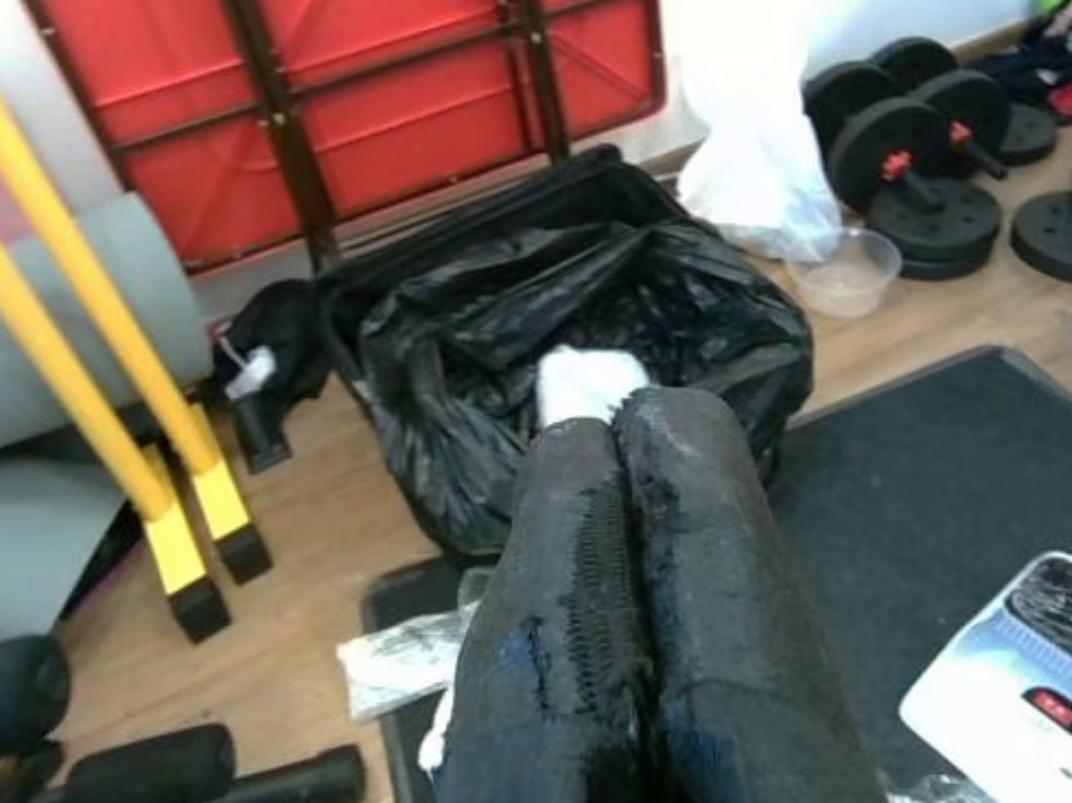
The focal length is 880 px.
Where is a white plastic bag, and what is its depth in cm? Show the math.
Pixel: (753, 182)
Endpoints: (760, 49), (760, 254)
Apparent span = 254 − 49 = 205 px
Actual span ≈ 32.1 cm
Depth = focal length × actual span ÷ apparent span = 880 × 32.1 ÷ 205 = 137.8 cm
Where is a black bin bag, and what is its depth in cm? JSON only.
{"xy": [585, 259], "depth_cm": 104.9}
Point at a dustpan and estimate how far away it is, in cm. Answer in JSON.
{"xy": [1051, 699], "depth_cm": 78.9}
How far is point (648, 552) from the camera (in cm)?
7.3
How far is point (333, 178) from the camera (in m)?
1.224
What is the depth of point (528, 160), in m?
1.328
